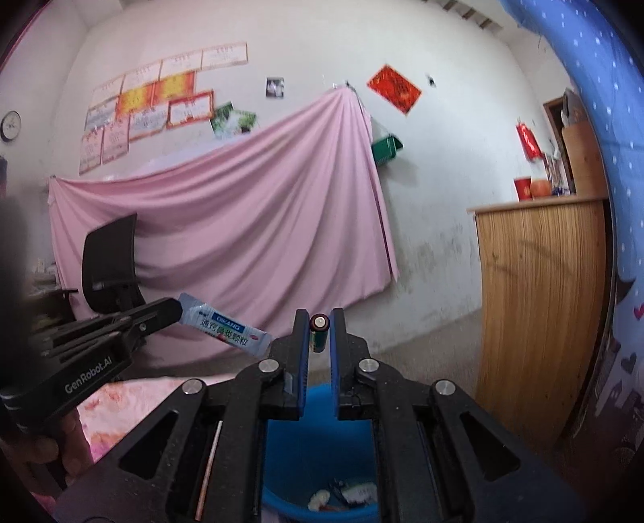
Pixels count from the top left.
### As seen in the photo, which lies farther from the camera: the small battery at (319, 335) or the blue bin at (317, 442)? Answer in JSON.
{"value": "blue bin"}

### closer to camera: the spot at pixel (233, 287) or the sachet at (223, 329)? Answer in JSON.
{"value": "sachet at (223, 329)"}

### Work out how far the spot at pixel (243, 131) is from the camera's viewpoint. [centimeters] Answer in JSON.
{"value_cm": 110.5}

